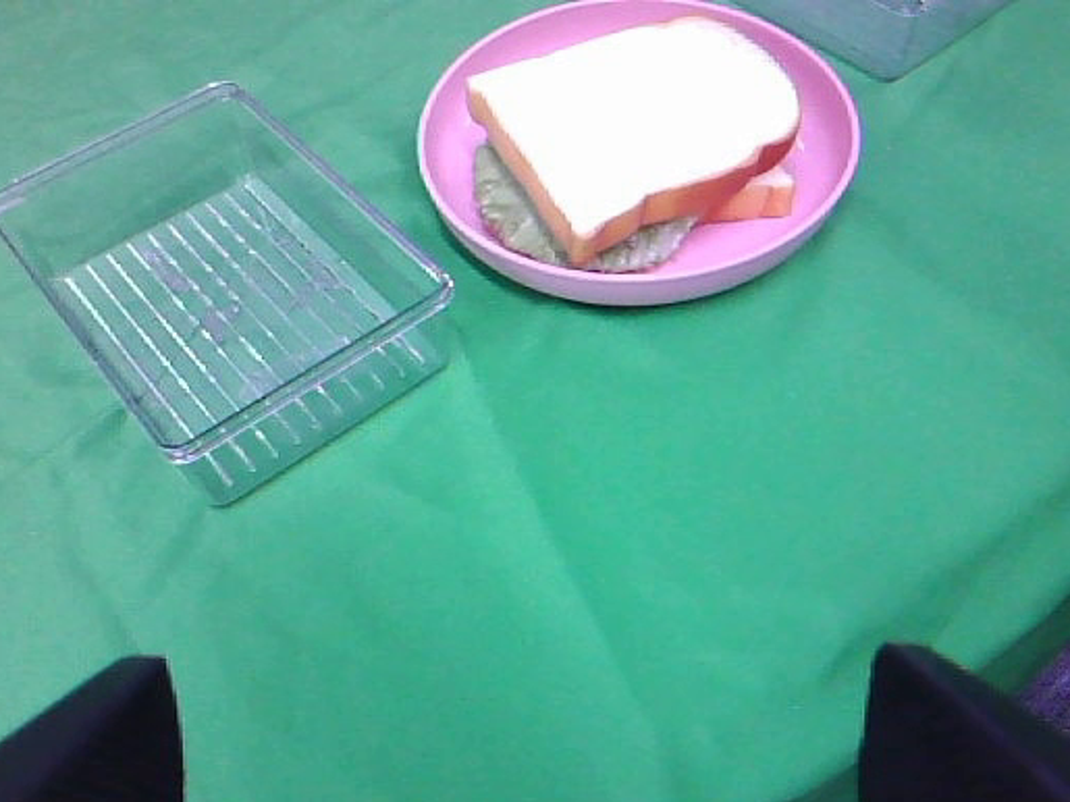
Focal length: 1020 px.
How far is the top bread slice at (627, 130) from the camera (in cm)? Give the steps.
True size ≈ 13.7 cm
Endpoints: (514, 174), (783, 71)
Size in pixels = √((783 − 514)² + (174 − 71)²) = 288 px
Depth = focal length × true size / size in pixels = 1020 × 13.7 / 288 = 48.5 cm
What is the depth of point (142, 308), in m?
0.485
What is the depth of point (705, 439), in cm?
42.3
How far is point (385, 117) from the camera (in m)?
0.557
